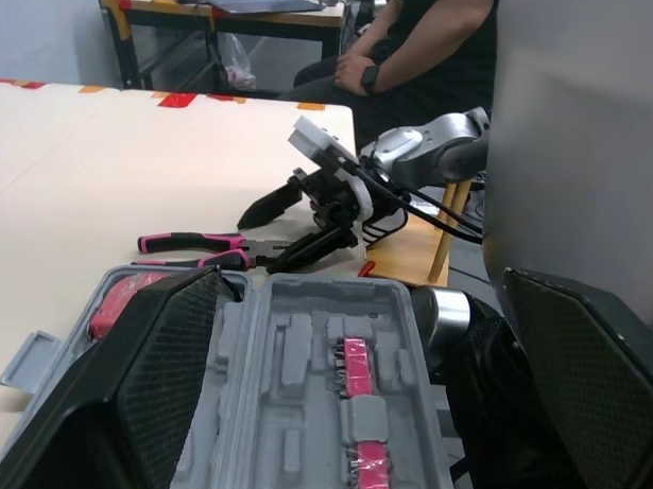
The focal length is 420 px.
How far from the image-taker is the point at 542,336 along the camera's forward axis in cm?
8.7

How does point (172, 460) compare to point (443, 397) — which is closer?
point (172, 460)

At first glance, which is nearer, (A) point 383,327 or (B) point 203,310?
(B) point 203,310

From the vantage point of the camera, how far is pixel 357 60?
36.96 inches

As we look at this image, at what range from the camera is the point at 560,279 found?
0.290 ft

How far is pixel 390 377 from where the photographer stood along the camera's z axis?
291mm

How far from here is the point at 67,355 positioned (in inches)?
11.01

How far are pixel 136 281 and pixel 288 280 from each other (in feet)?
0.40

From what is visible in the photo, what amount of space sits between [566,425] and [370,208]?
31.7 cm

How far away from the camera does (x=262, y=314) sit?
324 mm

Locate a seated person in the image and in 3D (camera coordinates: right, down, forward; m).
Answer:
(430, 41), at (0.210, -0.408, 0.838)

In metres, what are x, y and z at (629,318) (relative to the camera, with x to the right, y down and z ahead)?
(0.051, 0.013, 0.070)

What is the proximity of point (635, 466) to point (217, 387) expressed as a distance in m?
0.25

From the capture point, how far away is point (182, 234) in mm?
396

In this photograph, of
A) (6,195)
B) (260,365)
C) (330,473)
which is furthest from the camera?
(6,195)

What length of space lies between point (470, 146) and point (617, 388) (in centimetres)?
36.8

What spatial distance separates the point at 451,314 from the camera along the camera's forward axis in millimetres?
365

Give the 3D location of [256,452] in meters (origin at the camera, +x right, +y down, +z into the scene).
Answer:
(-0.041, 0.123, 0.248)
